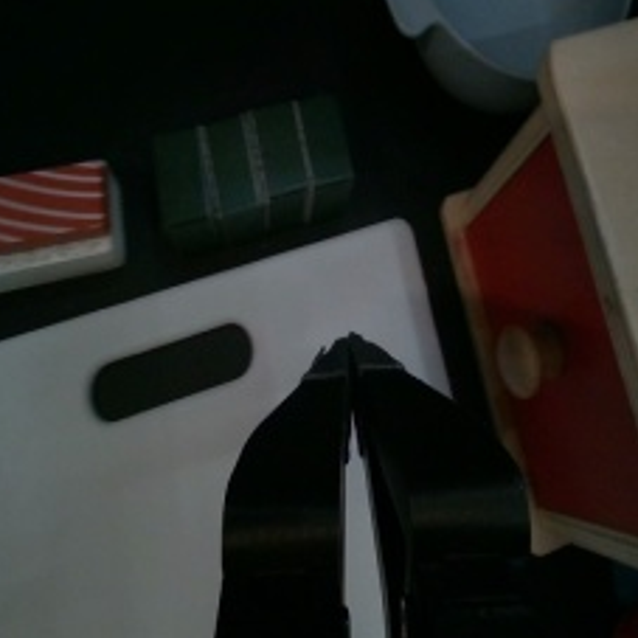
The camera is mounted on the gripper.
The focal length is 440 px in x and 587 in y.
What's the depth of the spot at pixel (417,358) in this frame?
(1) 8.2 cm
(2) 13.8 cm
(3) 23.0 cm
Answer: 3
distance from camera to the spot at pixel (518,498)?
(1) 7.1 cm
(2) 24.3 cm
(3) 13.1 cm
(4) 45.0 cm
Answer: 1
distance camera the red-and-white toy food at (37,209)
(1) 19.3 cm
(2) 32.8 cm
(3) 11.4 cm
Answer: 1
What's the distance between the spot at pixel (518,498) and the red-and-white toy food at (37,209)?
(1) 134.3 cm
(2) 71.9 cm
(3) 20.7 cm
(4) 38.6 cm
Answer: 3
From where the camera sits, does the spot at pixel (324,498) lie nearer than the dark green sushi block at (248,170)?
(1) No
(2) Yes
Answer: 2
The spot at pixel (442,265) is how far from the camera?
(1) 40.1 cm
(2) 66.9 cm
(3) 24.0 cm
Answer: 3
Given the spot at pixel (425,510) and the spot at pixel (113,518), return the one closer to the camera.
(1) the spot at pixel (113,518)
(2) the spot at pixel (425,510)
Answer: 2
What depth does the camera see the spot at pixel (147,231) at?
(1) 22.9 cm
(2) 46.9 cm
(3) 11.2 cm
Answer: 1
